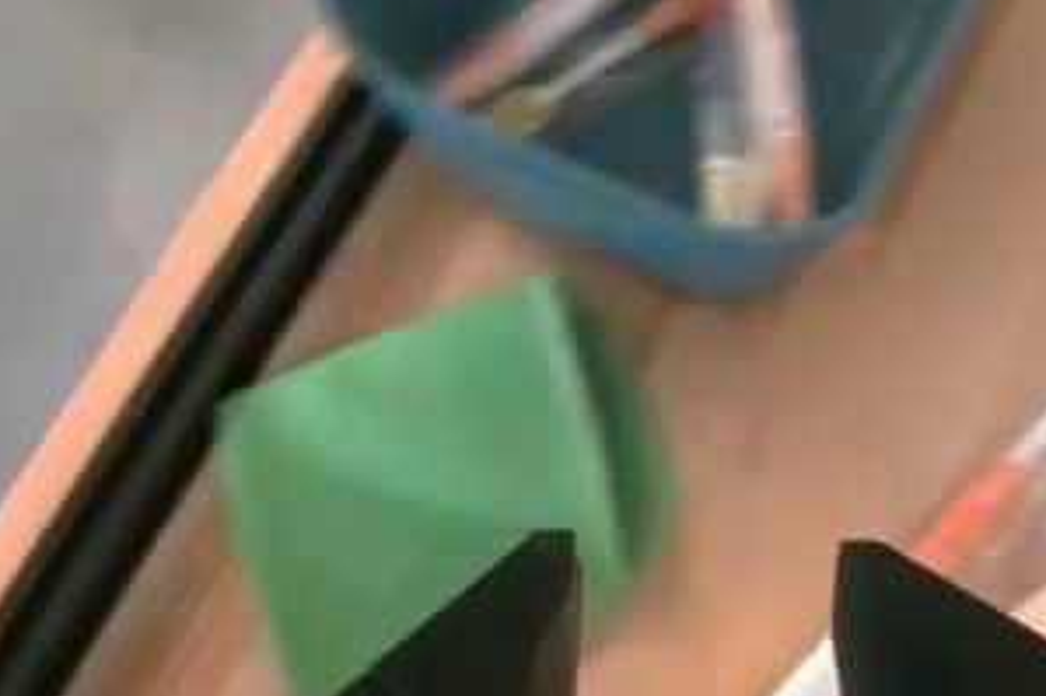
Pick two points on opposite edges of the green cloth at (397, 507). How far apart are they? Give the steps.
True size ≈ 11.4 cm
Edge pixels: (238, 561), (653, 423)
Apparent size = √((653 − 238)² + (561 − 423)²) = 437 px
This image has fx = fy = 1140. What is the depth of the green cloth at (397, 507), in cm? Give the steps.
Depth = focal length × true size / apparent size = 1140 × 11.4 / 437 = 29.7 cm
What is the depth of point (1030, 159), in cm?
32.8
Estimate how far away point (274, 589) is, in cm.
28.6
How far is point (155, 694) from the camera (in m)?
0.295
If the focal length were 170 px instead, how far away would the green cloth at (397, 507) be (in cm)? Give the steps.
Depth = focal length × true size / apparent size = 170 × 11.4 / 437 = 4.4 cm
